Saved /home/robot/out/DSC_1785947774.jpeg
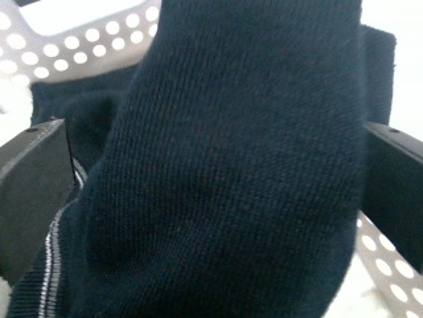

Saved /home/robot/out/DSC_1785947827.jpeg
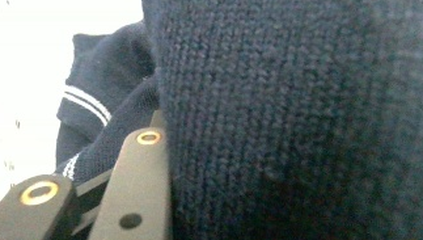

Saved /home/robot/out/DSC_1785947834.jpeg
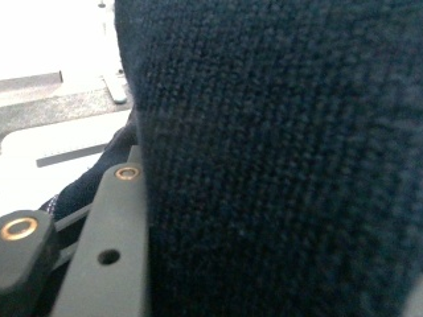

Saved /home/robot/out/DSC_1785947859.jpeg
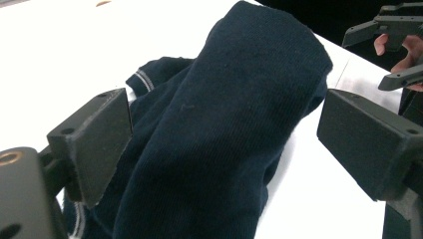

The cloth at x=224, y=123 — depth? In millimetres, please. around 119 millimetres
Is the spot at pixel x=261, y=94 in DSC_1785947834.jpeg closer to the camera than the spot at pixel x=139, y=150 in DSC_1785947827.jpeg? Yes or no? yes
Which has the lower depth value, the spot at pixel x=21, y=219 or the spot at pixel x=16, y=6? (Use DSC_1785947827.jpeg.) the spot at pixel x=21, y=219
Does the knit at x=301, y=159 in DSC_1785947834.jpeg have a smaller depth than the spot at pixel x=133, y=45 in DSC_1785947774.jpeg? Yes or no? yes
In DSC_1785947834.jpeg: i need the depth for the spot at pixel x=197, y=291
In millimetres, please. around 65 millimetres
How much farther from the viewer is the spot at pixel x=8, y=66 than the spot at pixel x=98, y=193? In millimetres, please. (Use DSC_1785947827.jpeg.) around 112 millimetres
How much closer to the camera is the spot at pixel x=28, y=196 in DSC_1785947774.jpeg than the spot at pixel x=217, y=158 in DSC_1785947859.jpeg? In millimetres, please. 52 millimetres
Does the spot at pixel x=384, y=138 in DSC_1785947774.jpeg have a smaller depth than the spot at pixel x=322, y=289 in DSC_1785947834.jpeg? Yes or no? no
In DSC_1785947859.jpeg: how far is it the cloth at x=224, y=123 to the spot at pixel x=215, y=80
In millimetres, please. around 29 millimetres
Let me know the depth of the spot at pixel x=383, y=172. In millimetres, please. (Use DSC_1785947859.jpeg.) around 67 millimetres
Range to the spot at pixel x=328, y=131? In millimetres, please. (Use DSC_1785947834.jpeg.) around 53 millimetres
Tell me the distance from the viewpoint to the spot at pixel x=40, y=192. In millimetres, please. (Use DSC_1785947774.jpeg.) around 72 millimetres
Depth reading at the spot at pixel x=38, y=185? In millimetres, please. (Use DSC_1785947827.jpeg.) around 65 millimetres
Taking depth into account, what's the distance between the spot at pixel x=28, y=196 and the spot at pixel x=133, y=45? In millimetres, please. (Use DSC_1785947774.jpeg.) around 175 millimetres
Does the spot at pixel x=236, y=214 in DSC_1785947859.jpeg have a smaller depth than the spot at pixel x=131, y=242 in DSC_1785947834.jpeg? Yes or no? no
